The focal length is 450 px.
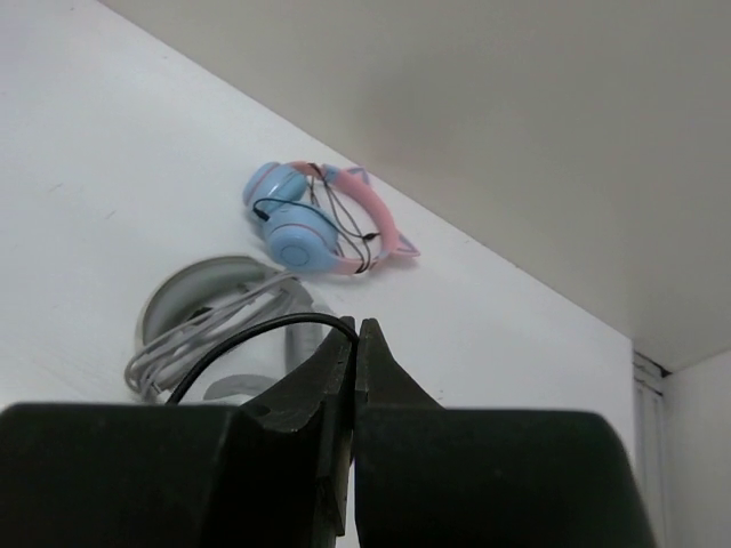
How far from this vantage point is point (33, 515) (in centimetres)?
2.9

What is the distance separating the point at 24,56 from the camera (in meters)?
0.57

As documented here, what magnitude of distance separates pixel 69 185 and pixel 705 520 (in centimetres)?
88.0

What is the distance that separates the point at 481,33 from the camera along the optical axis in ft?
1.71

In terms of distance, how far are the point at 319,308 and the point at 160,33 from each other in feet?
1.79

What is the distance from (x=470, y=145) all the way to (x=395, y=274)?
0.21m

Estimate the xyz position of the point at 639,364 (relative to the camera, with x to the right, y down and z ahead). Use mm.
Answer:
(441, 157, 744)

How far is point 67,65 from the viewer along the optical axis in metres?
0.59

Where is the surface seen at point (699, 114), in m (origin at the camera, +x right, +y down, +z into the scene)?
(0.360, -0.173, 0.492)

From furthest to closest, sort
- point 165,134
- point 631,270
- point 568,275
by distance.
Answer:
1. point 568,275
2. point 631,270
3. point 165,134

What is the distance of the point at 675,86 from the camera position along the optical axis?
48.3 cm

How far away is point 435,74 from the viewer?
1.878ft

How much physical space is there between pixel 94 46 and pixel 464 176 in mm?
563

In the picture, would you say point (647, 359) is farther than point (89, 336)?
Yes

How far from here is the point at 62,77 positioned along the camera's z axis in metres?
0.58

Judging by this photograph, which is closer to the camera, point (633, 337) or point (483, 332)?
point (483, 332)

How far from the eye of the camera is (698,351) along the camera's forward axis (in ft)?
2.32
